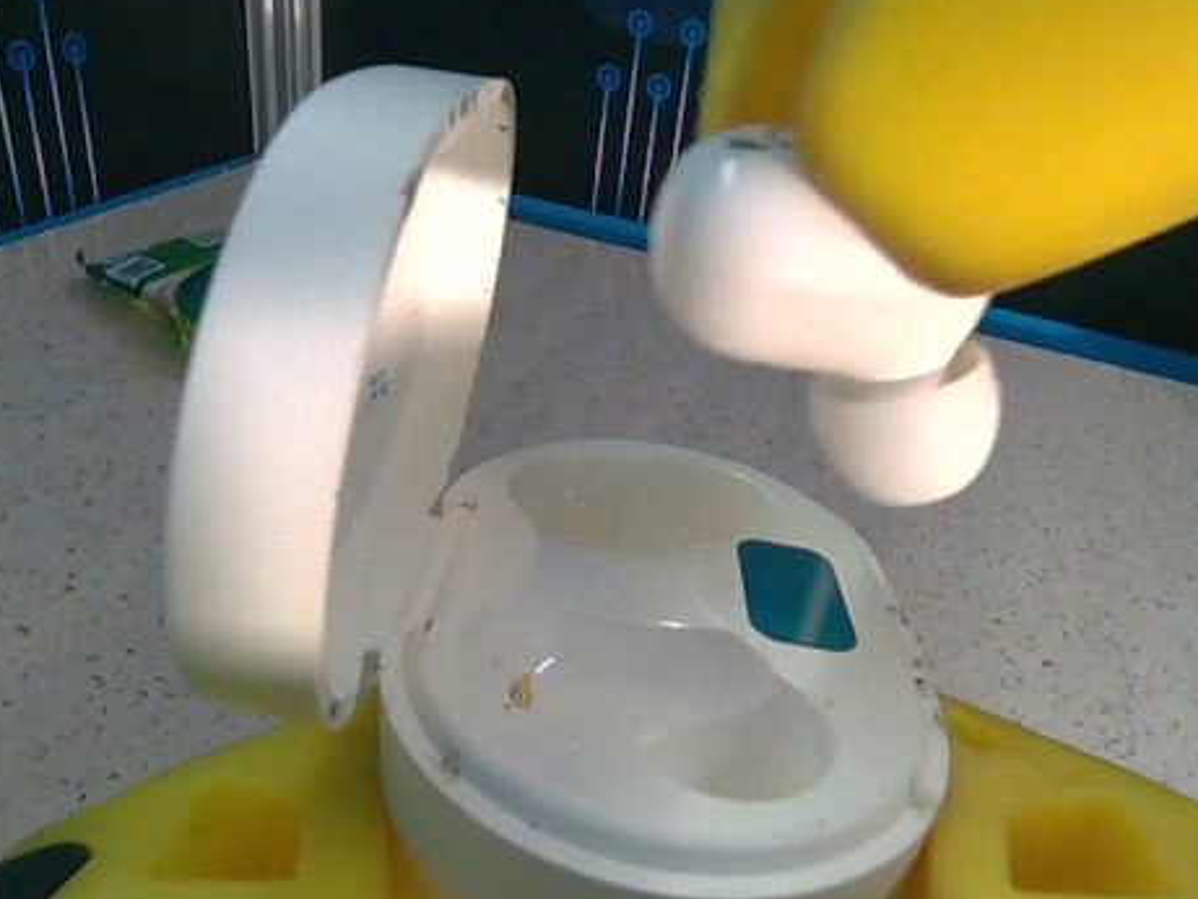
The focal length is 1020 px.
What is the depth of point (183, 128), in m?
0.703
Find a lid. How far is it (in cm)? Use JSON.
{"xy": [354, 276], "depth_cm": 5.0}
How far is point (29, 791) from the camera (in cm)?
25.5
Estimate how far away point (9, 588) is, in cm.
31.7
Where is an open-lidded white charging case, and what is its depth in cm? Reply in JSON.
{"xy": [666, 744], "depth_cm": 6.0}
